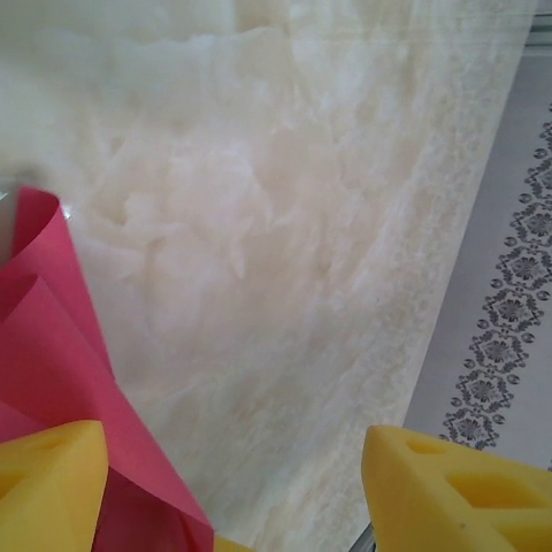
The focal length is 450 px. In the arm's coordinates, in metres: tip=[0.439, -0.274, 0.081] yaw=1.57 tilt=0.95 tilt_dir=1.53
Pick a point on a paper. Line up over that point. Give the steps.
Paper: pixel (15, 355)
Spot straight below the gripper: (89, 360)
Error right in the picture: about -0.017 m
Error up in the picture: about 0.011 m
Picture right, in the arm's axes = (cos(yaw), sin(yaw)) = (cos(1.57), sin(1.57)) = (0.001, 1.000)
Picture up, in the arm's axes = (-sin(yaw), cos(yaw)) = (-1.000, 0.001)
Move = error right * picture right + error up * picture up = -0.017 * (0.001, 1.000) + 0.011 * (-1.000, 0.001) = (-0.011, -0.017) m
Target = tip + move = (0.439, -0.274) + (-0.011, -0.017) = (0.428, -0.291) m
Distance to move = sqrt((-0.011)^2 + (-0.017)^2) = 0.02025 m
Already lined up (within 0.02 m)? 0.02025 >= 0.02, so no
